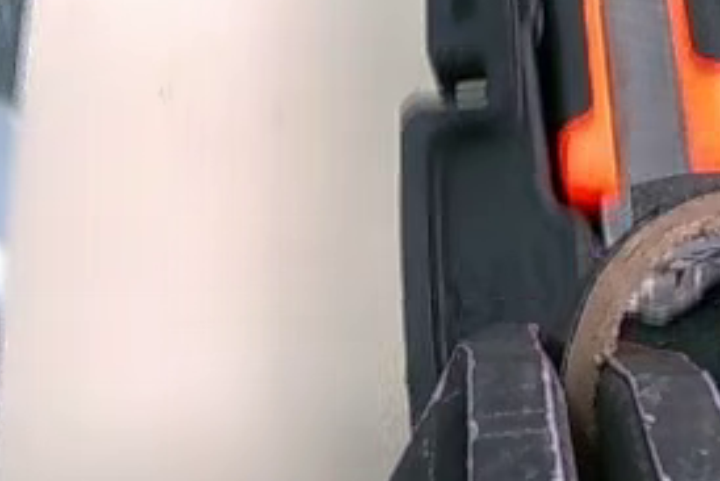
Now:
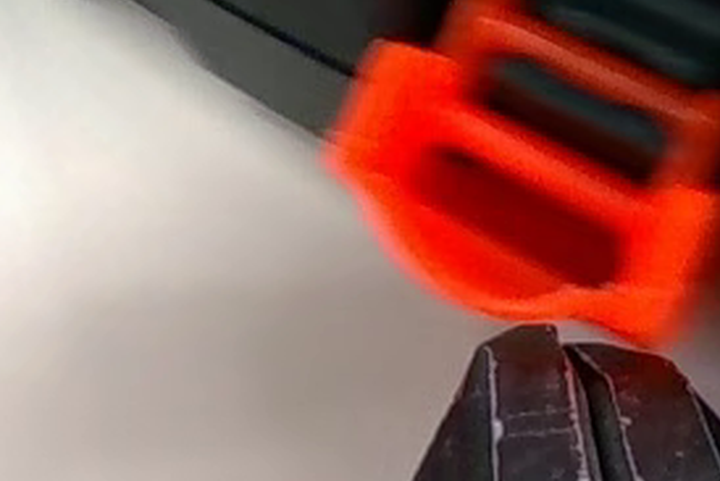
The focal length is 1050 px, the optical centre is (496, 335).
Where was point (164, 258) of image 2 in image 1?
[391, 421]
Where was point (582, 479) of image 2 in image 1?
on the gripper
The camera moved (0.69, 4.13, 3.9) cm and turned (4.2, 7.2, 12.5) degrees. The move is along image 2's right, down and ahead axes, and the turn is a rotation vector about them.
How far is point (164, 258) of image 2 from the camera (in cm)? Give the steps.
Match in image 1: (391, 421)
Lens distortion: small
Without the rotation = (391, 421) rotated by (-4.2, -7.2, -12.5) degrees = (285, 537)
Shift in y = 537 - 258 = 279 px
Pixels from centre = 537 - 335 = 202 px
Depth = (focal length * move down - pixels from centre * move ahead) / shift = (1050 * 4.13 - 202 * 3.9) / 279 = (4336.5 - 787.8) / 279 = 3548.7 / 279 = 12.7 cm
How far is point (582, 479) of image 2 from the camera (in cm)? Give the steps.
Match in image 1: it moves with the camera, so can't triangulate
Estimated depth: about 7.2 cm
